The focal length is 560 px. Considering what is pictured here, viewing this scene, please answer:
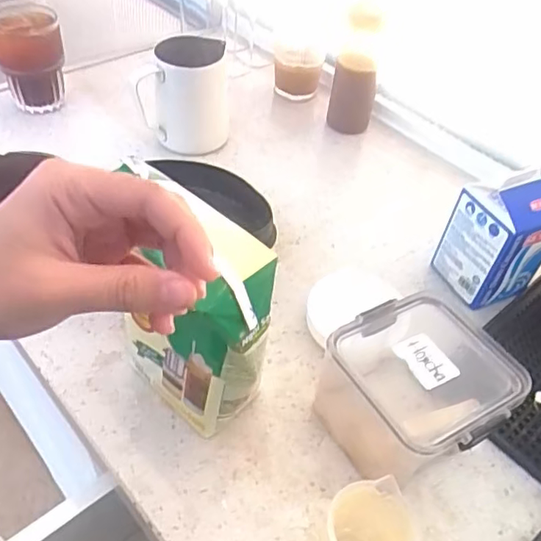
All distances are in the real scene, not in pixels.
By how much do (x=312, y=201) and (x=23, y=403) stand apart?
901 millimetres

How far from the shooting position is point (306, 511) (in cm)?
40.8

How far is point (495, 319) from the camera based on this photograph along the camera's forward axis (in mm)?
539

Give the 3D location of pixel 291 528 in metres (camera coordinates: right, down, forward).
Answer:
(0.015, 0.184, 0.400)

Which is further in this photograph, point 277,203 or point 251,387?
point 277,203

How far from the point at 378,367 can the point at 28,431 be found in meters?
0.994

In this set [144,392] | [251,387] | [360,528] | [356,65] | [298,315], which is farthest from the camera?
[356,65]

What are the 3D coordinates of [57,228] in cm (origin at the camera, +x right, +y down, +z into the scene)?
(-7.9, -1.5, 20.9)

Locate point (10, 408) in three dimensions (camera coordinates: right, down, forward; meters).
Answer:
(-0.570, 0.302, 1.230)

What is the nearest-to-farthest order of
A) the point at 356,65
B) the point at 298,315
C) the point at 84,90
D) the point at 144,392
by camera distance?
the point at 144,392 → the point at 298,315 → the point at 356,65 → the point at 84,90

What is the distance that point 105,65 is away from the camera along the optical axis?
2.721 ft

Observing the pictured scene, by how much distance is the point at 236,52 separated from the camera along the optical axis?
2.919 ft

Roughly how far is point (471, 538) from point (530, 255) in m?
0.254

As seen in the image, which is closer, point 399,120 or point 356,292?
point 356,292

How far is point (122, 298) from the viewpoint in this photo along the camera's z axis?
20.9 centimetres

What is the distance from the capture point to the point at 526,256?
51.5 centimetres

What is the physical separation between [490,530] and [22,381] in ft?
3.523

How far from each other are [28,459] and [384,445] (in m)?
1.041

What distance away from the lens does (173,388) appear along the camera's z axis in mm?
433

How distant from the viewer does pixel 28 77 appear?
0.693 metres

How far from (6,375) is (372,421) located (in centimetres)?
102.2

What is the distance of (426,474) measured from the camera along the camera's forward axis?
43.5 cm
